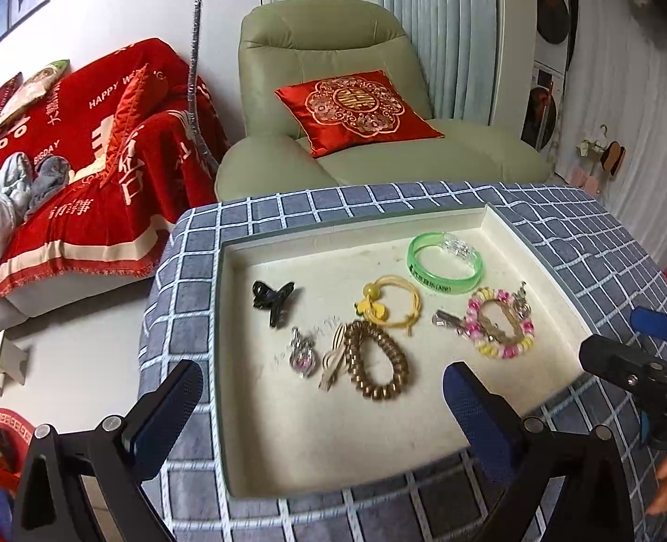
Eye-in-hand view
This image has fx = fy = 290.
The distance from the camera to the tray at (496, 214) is 28.1 cm.
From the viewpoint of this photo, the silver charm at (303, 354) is 19.4 cm away.
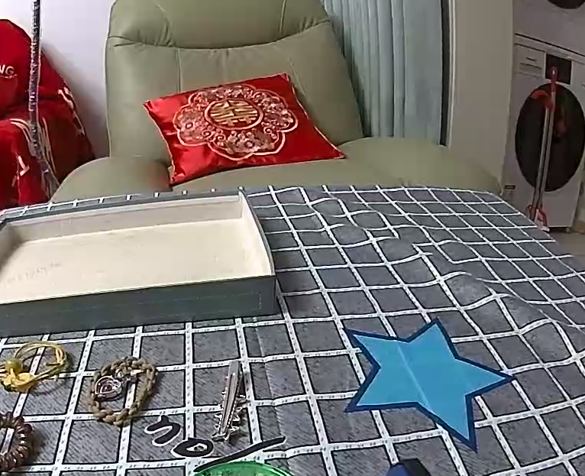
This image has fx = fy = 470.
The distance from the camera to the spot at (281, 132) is 113.7 cm.
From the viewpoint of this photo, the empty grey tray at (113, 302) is 33.8 cm away.
